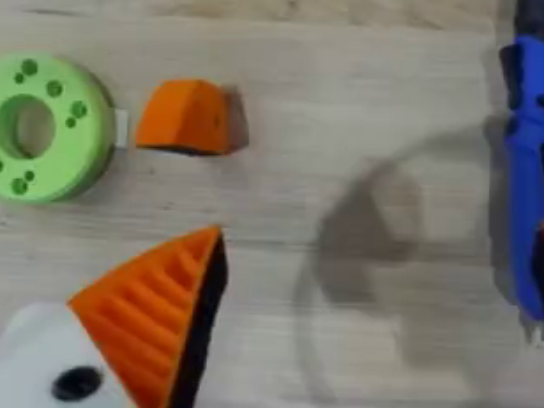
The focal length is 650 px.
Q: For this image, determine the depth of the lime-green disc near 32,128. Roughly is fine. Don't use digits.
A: forty-two centimetres
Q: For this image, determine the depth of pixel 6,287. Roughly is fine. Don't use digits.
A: forty-three centimetres
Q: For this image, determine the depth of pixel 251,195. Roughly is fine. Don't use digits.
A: forty centimetres
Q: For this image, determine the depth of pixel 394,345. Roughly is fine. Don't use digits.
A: thirty-eight centimetres
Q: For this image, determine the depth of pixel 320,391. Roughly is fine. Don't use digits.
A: thirty-nine centimetres
